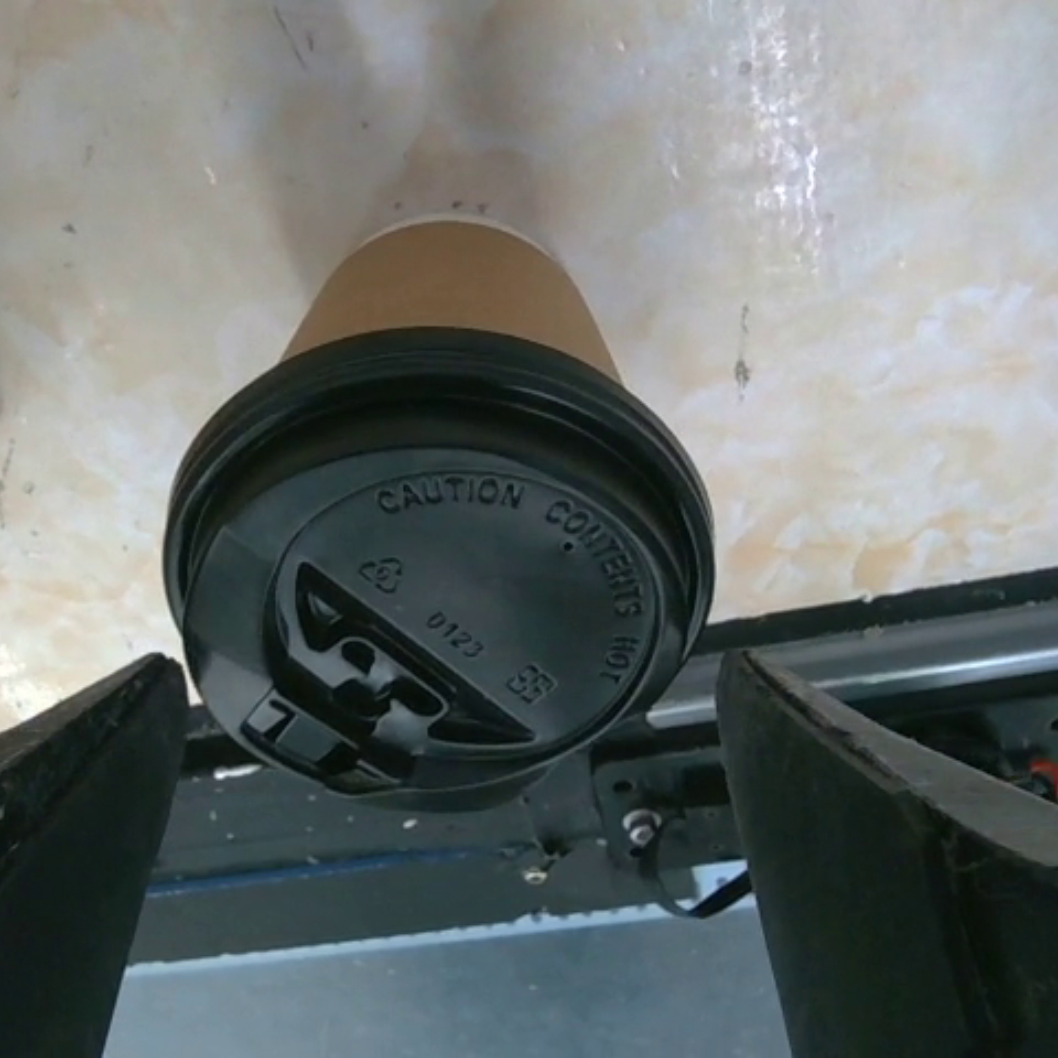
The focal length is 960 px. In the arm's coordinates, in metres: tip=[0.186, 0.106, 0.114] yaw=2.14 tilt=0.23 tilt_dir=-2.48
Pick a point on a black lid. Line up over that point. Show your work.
Black lid: pixel (439, 560)
Where the gripper would land: (451, 661)
Error right in the picture ≈ -0.001 m
Error up in the picture ≈ 0.020 m
Picture right, in the arm's axes = (cos(yaw), sin(yaw)) = (cos(2.14), sin(2.14)) = (-0.539, 0.842)
Picture up, in the arm's axes = (-sin(yaw), cos(yaw)) = (-0.842, -0.539)
Move = error right × picture right + error up × picture up = -0.001 × (-0.539, 0.842) + 0.020 × (-0.842, -0.539) = (-0.016, -0.012) m
New position = tip + move = (0.186, 0.106) + (-0.016, -0.012) = (0.170, 0.094) m
Length of the move = √((-0.016)² + (-0.012)²) = 0.02000 m
Lined up to begin with (within 0.02 m)? 0.02000 ≥ 0.02, so no
